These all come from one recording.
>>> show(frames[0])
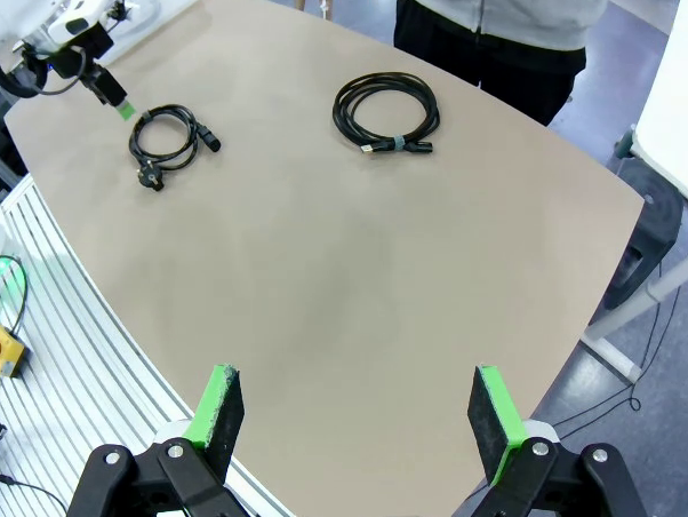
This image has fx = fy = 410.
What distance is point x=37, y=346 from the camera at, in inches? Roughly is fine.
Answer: about 25 inches
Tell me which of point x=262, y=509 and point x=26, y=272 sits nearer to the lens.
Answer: point x=262, y=509
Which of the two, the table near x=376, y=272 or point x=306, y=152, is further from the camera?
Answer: point x=306, y=152
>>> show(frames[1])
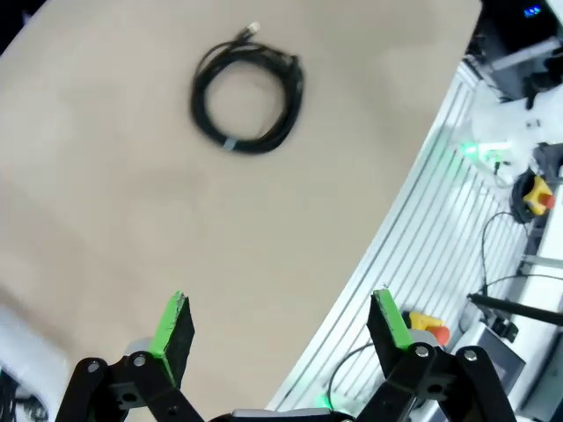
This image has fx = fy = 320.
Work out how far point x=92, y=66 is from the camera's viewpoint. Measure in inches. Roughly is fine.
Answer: about 13 inches
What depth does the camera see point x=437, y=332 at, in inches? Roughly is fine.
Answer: about 21 inches
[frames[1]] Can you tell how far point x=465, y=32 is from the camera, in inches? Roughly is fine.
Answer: about 19 inches
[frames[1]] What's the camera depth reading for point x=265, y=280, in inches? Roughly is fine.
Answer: about 15 inches
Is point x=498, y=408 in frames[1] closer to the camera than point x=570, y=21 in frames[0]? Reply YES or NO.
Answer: YES
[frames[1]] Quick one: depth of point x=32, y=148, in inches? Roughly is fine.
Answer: about 12 inches
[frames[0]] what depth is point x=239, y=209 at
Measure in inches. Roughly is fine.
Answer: about 21 inches
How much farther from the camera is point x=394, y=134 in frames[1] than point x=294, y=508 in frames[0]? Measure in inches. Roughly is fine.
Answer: 3 inches
